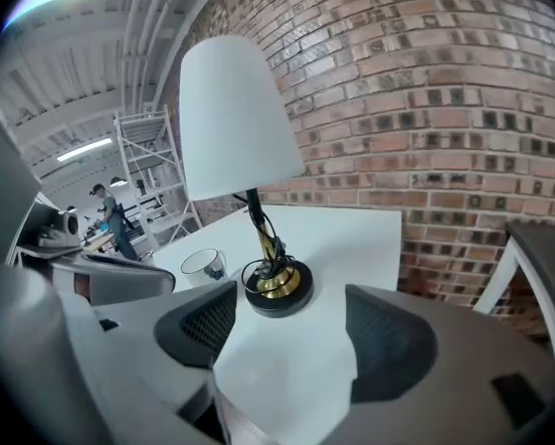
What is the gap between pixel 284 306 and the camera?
0.22 meters

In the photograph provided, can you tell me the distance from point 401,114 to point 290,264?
50.2 cm

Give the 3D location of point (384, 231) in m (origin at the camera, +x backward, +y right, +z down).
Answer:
(-0.356, 0.291, 0.027)

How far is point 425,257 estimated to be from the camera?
401 mm

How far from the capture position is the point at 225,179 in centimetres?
12.8

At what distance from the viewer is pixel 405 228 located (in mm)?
421

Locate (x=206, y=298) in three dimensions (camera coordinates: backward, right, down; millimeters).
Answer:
(-68, -35, 38)

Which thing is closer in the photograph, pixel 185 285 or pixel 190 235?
pixel 185 285

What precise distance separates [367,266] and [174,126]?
2.12 m

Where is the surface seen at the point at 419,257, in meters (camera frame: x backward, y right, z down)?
(-0.418, 0.518, 0.139)

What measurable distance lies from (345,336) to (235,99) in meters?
0.31

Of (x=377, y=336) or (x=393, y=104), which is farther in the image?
(x=393, y=104)

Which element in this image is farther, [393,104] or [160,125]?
[160,125]

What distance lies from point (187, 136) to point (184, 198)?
2159mm

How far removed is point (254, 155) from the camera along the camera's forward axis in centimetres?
12.8

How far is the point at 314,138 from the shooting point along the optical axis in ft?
1.65

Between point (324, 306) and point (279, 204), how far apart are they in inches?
24.06

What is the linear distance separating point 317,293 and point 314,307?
3.0 centimetres

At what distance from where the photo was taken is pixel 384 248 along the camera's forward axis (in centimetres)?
30.0

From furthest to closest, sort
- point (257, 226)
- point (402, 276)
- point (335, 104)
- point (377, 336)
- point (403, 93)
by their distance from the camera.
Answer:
point (402, 276) → point (335, 104) → point (403, 93) → point (257, 226) → point (377, 336)

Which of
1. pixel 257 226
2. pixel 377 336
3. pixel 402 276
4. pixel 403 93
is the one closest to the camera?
pixel 377 336

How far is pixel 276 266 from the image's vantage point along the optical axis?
243 millimetres

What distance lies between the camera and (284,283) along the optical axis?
249 mm
